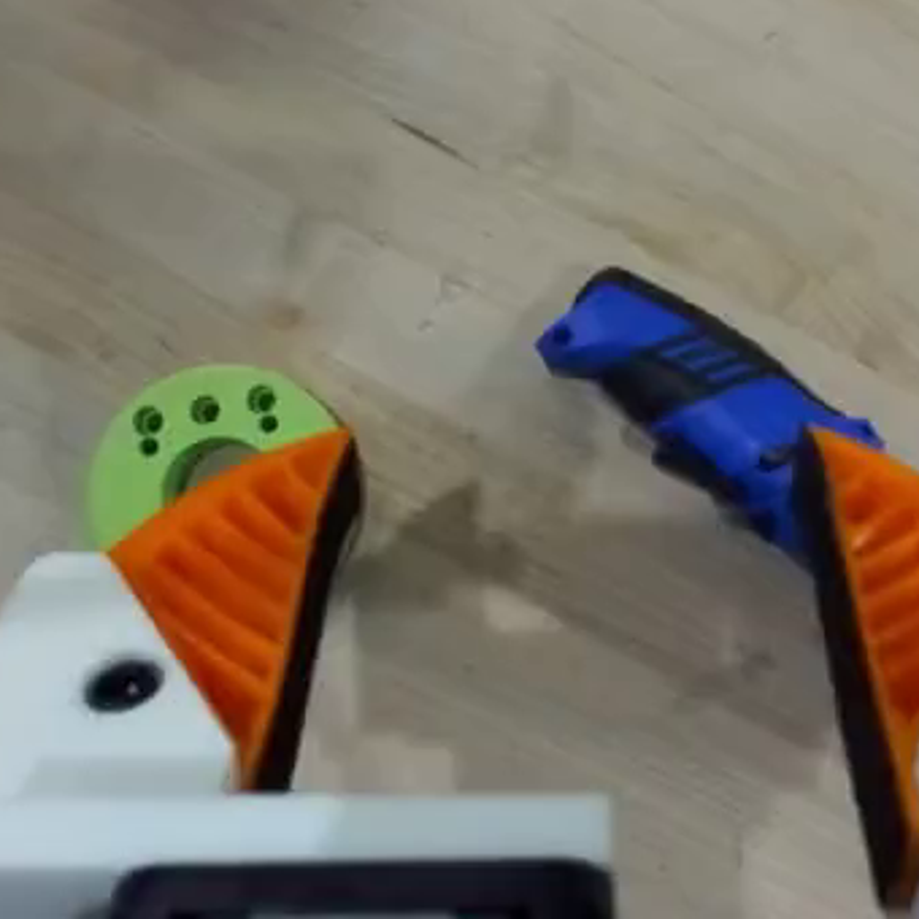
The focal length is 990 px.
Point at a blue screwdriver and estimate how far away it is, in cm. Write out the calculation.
Pixel: (693, 404)
Opposite edges: (665, 465), (751, 340)
Apparent size = √((751 − 665)² + (465 − 340)²) = 152 px
Actual size ≈ 4.6 cm
Depth = focal length × actual size ÷ apparent size = 990 × 4.6 ÷ 152 = 30.0 cm
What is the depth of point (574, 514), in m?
0.318
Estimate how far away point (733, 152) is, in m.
0.334
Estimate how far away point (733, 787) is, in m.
0.314
